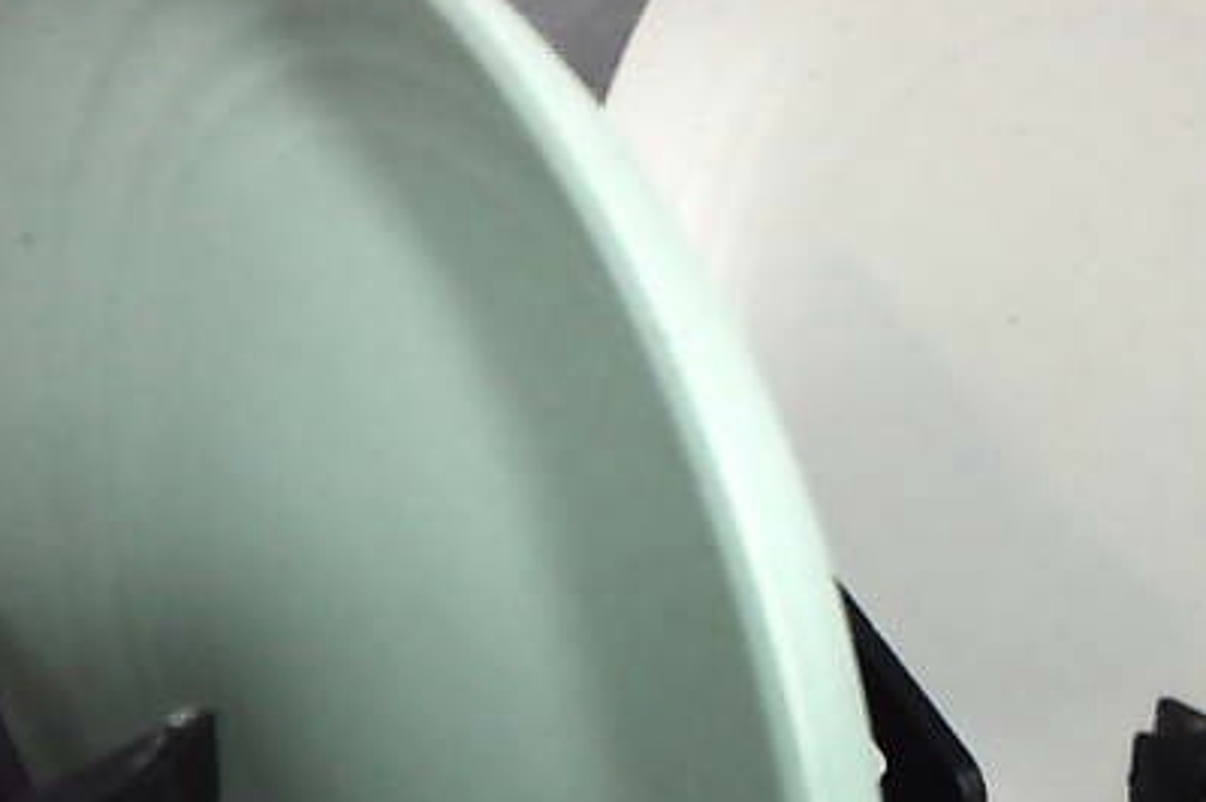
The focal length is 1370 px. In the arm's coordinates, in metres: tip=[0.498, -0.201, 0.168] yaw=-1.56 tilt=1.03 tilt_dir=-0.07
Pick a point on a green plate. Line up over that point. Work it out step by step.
Green plate: at (396, 625)
Going straight down, the gripper lands at: (684, 752)
Offset right in the picture ≈ -0.033 m
Offset up in the picture ≈ 0.032 m
Picture right, in the arm's axes = (cos(yaw), sin(yaw)) = (cos(-1.56), sin(-1.56)) = (0.011, -1.000)
Picture up, in the arm's axes = (-sin(yaw), cos(yaw)) = (1.000, 0.011)
Move = offset right * picture right + offset up * picture up = -0.033 * (0.011, -1.000) + 0.032 * (1.000, 0.011) = (0.032, 0.033) m
New position = tip + move = (0.498, -0.201) + (0.032, 0.033) = (0.530, -0.168) m
Length of the move = sqrt(0.032^2 + 0.033^2) = 0.046 m
Lined up before moving (within 0.02 m)? 0.046 >= 0.02, so no
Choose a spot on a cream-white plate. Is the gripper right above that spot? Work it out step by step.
Cream-white plate: at (1177, 327)
Going straight down, the gripper lands at: (684, 752)
Offset right in the picture ≈ 0.087 m
Offset up in the picture ≈ 0.100 m
Picture right, in the arm's axes = (cos(yaw), sin(yaw)) = (cos(-1.56), sin(-1.56)) = (0.011, -1.000)
Picture up, in the arm's axes = (-sin(yaw), cos(yaw)) = (1.000, 0.011)
Move = offset right * picture right + offset up * picture up = 0.087 * (0.011, -1.000) + 0.100 * (1.000, 0.011) = (0.101, -0.086) m
New position = tip + move = (0.498, -0.201) + (0.101, -0.086) = (0.599, -0.287) m
Length of the move = sqrt(0.101^2 + (-0.086)^2) = 0.133 m
Lined up (within 0.02 m)? 0.133 >= 0.02, so no
